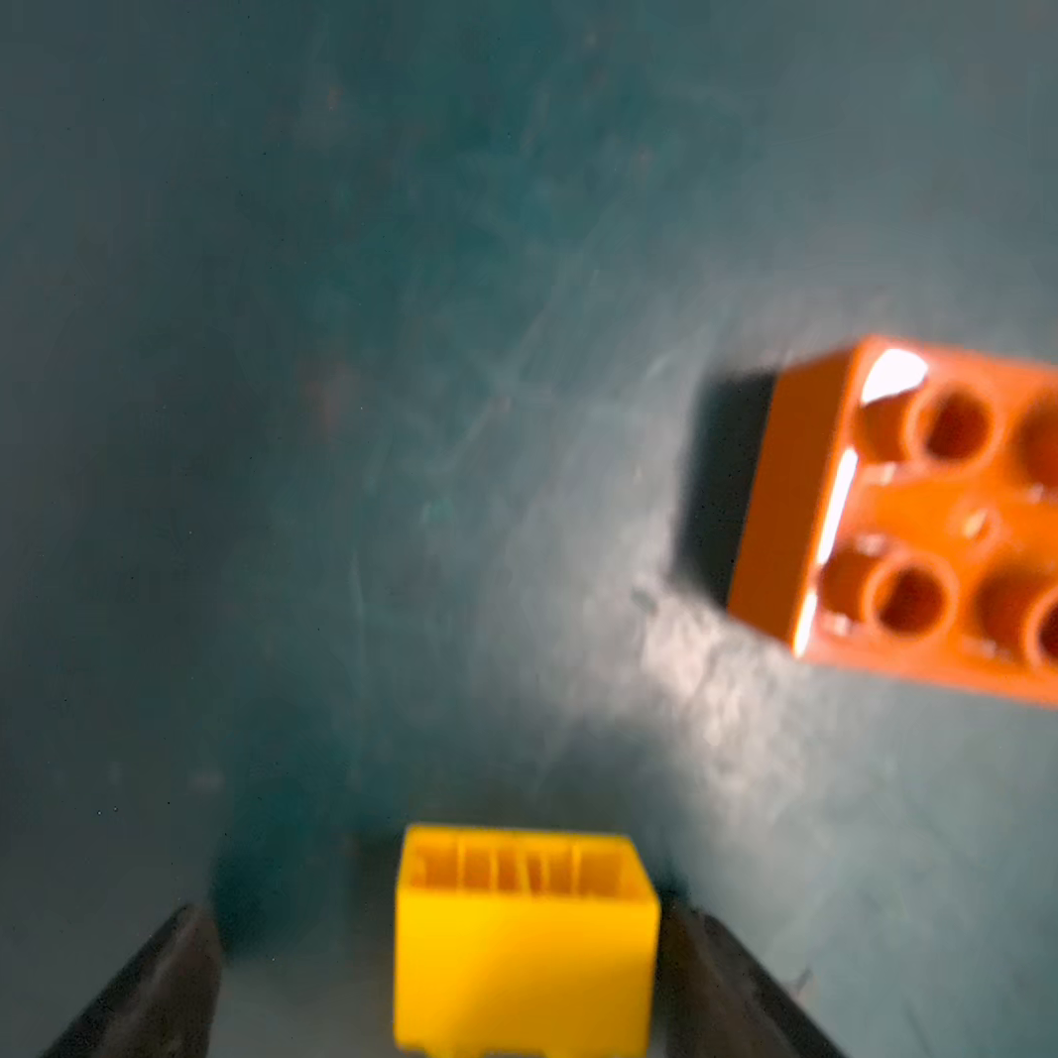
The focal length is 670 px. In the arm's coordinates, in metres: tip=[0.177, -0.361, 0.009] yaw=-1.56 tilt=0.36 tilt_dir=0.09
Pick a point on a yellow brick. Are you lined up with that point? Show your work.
Yellow brick: pixel (526, 910)
Where the gripper would land: (447, 953)
Gap right in the picture ≈ 0.009 m
Gap up in the picture ≈ 0.015 m
Picture right, in the arm's axes = (cos(yaw), sin(yaw)) = (cos(-1.56), sin(-1.56)) = (0.011, -1.000)
Picture up, in the arm's axes = (-sin(yaw), cos(yaw)) = (1.000, 0.011)
Move = gap right × picture right + gap up × picture up = 0.009 × (0.011, -1.000) + 0.015 × (1.000, 0.011) = (0.015, -0.009) m
New position = tip + move = (0.177, -0.361) + (0.015, -0.009) = (0.192, -0.370) m
Length of the move = √(0.015² + (-0.009)²) = 0.017 m
Lined up (within 0.02 m)? 0.017 < 0.02, so yes
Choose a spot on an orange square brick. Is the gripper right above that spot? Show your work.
Orange square brick: pixel (955, 477)
Where the gripper would land: (447, 953)
Gap right in the picture ≈ 0.052 m
Gap up in the picture ≈ 0.061 m
Picture right, in the arm's axes = (cos(yaw), sin(yaw)) = (cos(-1.56), sin(-1.56)) = (0.011, -1.000)
Picture up, in the arm's axes = (-sin(yaw), cos(yaw)) = (1.000, 0.011)
Move = gap right × picture right + gap up × picture up = 0.052 × (0.011, -1.000) + 0.061 × (1.000, 0.011) = (0.062, -0.051) m
New position = tip + move = (0.177, -0.361) + (0.062, -0.051) = (0.239, -0.412) m
Length of the move = √(0.062² + (-0.051)²) = 0.080 m
Lined up (within 0.02 m)? 0.080 ≥ 0.02, so no
